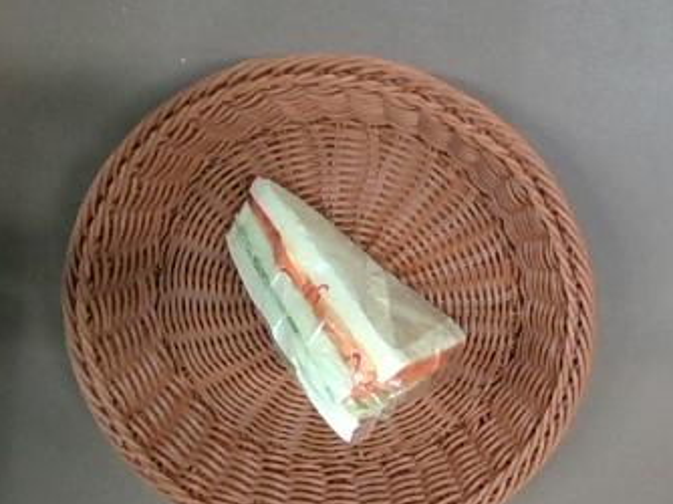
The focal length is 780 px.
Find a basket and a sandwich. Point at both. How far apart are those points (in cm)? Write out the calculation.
Basket: at (148, 382), depth ≈ 46.1 cm
Sandwich: at (331, 311), depth ≈ 37.9 cm
Difference across the image ≈ 13.2 cm
Depth difference = 46.1 - 37.9 = 8.2 cm
Total distance = sqrt(difference across the image^2 + depth difference^2) = sqrt(13.2^2 + 8.2^2) = 15.5 cm
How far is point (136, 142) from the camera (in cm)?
40.6
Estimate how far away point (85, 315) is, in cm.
42.4
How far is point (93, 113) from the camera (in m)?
0.456
